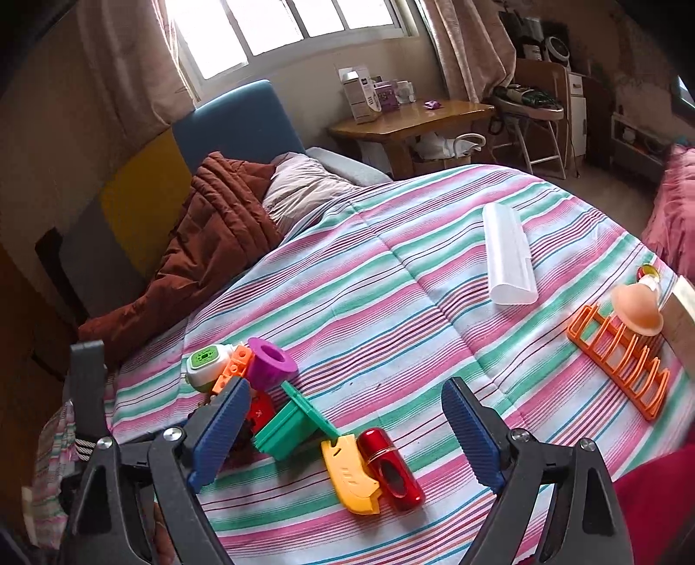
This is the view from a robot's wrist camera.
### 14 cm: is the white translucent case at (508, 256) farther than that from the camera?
Yes

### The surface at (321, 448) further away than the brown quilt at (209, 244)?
No

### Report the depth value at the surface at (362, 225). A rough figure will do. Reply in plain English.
40 cm, roughly.

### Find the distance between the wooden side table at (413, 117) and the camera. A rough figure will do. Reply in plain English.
About 74 cm from the camera.

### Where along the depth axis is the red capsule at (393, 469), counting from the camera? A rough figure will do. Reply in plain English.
I'd estimate 16 cm.

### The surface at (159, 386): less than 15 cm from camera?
No

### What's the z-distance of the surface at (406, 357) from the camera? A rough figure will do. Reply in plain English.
Looks like 24 cm.

